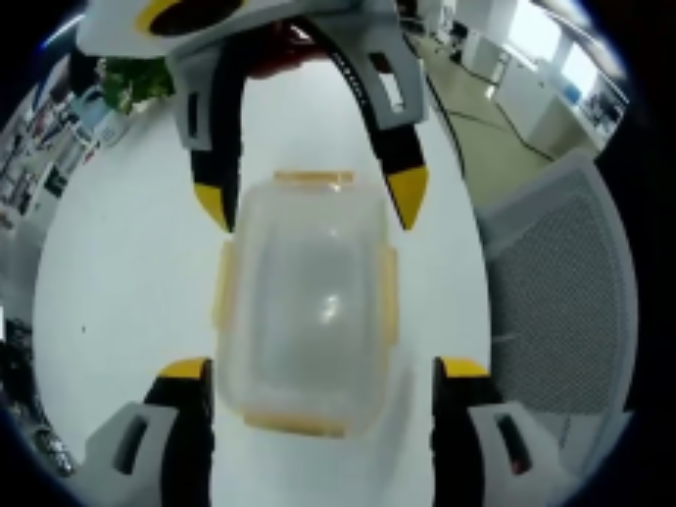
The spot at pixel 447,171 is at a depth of 0.26 m.
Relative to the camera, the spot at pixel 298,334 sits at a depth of 0.19 m.
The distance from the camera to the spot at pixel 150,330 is 0.20 m.
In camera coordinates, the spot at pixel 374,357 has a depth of 0.19 m.
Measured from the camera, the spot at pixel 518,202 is 0.18 m away.
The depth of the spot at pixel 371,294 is 0.21 m.
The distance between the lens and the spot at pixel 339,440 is 0.16 m.
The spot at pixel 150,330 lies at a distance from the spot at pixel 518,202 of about 0.46 m.
